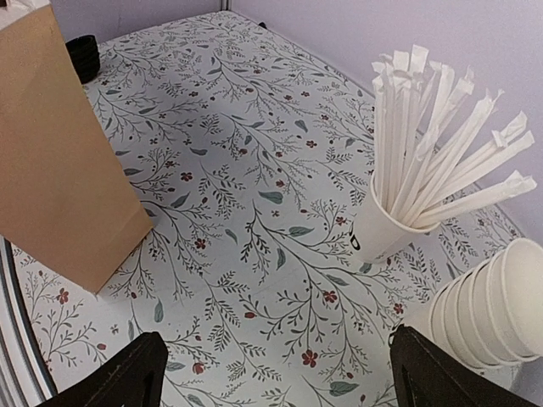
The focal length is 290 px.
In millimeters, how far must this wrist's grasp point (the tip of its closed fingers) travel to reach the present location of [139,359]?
47

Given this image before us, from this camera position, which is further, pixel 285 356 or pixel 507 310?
pixel 285 356

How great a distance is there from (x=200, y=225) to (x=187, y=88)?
0.298 metres

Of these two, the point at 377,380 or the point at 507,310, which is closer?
the point at 507,310

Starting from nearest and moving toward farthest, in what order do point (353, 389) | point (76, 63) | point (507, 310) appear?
point (507, 310), point (353, 389), point (76, 63)

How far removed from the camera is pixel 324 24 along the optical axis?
0.591m

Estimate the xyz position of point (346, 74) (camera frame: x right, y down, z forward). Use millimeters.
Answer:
(170, -293, 608)

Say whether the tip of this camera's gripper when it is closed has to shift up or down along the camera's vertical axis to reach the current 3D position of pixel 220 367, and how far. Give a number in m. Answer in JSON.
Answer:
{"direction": "down", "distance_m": 0.115}

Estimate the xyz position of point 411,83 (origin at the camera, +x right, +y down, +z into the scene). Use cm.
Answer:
(10.7, -9.1, 19.3)

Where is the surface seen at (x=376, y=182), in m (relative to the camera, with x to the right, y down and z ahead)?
(0.099, -0.018, 0.266)

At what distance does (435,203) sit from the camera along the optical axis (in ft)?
0.846

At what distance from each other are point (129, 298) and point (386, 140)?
30.3cm

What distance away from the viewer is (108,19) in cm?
60.9

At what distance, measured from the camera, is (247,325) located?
28.6 cm

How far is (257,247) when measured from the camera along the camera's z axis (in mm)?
340

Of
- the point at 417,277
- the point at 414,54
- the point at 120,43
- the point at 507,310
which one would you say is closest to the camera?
the point at 507,310

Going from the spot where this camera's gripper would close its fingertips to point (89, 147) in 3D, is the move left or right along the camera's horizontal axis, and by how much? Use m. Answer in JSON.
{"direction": "left", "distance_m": 0.138}

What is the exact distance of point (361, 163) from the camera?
0.444m

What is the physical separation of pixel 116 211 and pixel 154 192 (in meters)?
0.116

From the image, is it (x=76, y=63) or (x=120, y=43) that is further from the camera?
(x=120, y=43)

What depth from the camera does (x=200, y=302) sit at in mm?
293

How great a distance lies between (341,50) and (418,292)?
54.1 centimetres

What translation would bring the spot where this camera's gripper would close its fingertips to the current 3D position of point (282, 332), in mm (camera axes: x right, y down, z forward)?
(9, 87, 192)

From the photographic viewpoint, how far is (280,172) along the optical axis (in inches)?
16.14

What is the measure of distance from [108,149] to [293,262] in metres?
0.233

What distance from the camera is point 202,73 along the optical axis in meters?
0.537

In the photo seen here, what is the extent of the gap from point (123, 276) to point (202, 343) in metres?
0.119
